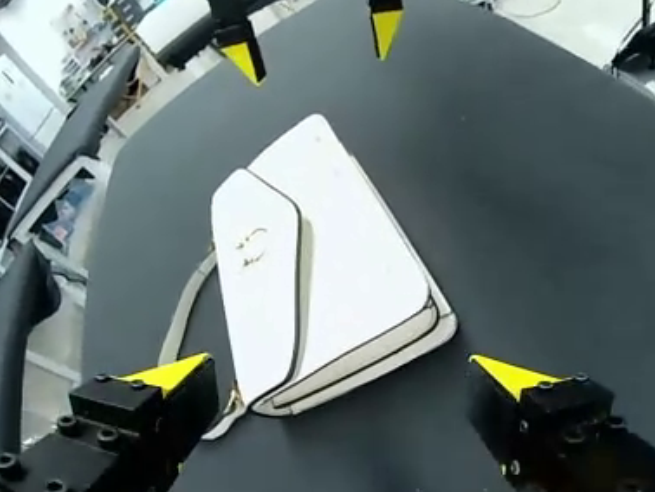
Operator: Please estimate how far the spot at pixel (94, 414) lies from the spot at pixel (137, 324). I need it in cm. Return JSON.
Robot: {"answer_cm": 35.2}
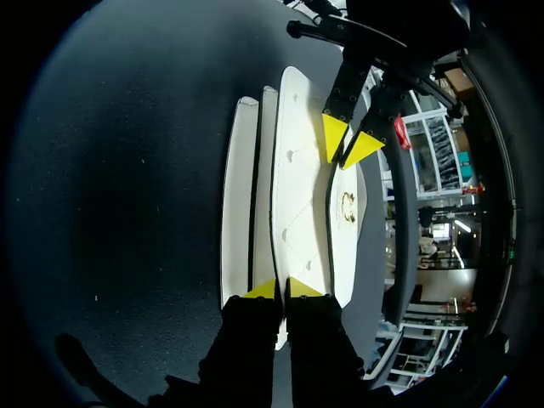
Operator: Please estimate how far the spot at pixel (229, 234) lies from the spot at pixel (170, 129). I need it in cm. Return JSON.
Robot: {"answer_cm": 9.4}
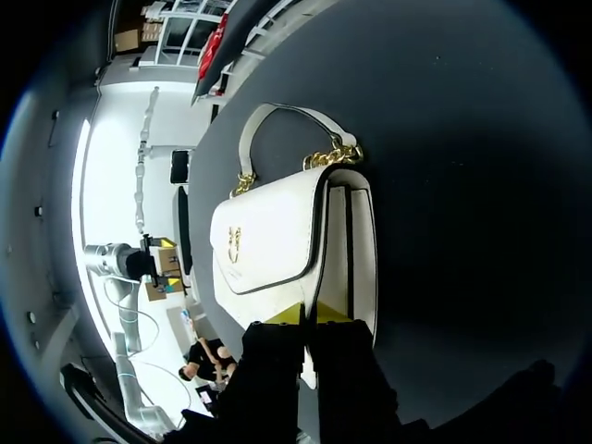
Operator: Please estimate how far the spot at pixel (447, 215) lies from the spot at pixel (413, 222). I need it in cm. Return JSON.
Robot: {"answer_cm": 2.2}
